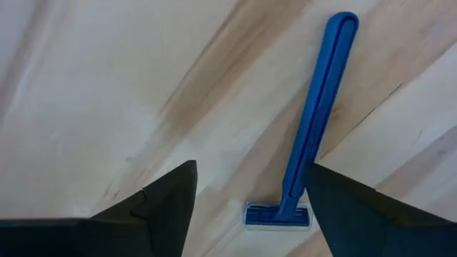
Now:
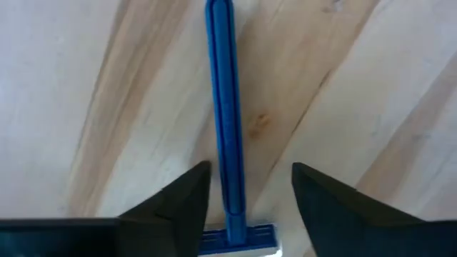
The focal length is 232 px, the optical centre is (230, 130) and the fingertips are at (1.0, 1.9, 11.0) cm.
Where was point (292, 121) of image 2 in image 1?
[357, 119]
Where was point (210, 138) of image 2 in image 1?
[285, 120]
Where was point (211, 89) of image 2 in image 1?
[307, 84]
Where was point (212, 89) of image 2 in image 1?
[310, 87]
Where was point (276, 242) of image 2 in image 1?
[309, 222]
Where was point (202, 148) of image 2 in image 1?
[273, 129]
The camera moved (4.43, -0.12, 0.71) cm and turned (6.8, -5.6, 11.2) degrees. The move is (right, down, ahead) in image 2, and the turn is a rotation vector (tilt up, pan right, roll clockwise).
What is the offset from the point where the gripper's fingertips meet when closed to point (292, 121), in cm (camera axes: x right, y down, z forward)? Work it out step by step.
Same point in image 1: (357, 119)
Lens distortion: small
Corrected for the turn = (357, 119) rotated by (-6.8, 5.6, -11.2) degrees = (385, 118)
Shift in x = 385 - 292 = 93 px
Pixels from centre = 385 - 230 = 155 px
Depth = (focal length · move right - pixels from centre · move ahead) / shift = (232 · 4.43 - 155 · 0.71) / 93 = (1027.76 - 110.05) / 93 = 917.71 / 93 = 9.9 cm
Right of the camera = (x - centre x) · depth / focal length = (292 - 230) · 9.9 / 232 = 2.6 cm
Down from the camera = (y - centre y) · depth / focal length = (121 - 130) · 9.9 / 232 = -0.4 cm
From the fingertips = (right, down, depth) - fingertips = (2.6, -0.4, 9.9) - (1.0, 1.9, 11.0) = (1.6, -2.3, -1.1) cm
Between the fingers? no
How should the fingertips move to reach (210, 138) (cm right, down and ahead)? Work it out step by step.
Same point in image 1: (285, 120)
Lens distortion: small
Corrected for the turn = (285, 120) rotated by (-6.8, 5.6, -11.2) degrees = (309, 134)
Shift in x = 309 - 210 = 99 px
Pixels from centre = 309 - 230 = 79 px
Depth = (focal length · move right - pixels from centre · move ahead) / shift = (232 · 4.43 - 79 · 0.71) / 99 = (1027.76 - 56.09) / 99 = 971.67 / 99 = 9.8 cm
Right of the camera = (x - centre x) · depth / focal length = (210 - 230) · 9.8 / 232 = -0.8 cm
Down from the camera = (y - centre y) · depth / focal length = (138 - 130) · 9.8 / 232 = 0.3 cm
From the fingertips = (right, down, depth) - fingertips = (-0.8, 0.3, 9.8) - (1.0, 1.9, 11.0) = (-1.8, -1.6, -1.2) cm
Between the fingers? no
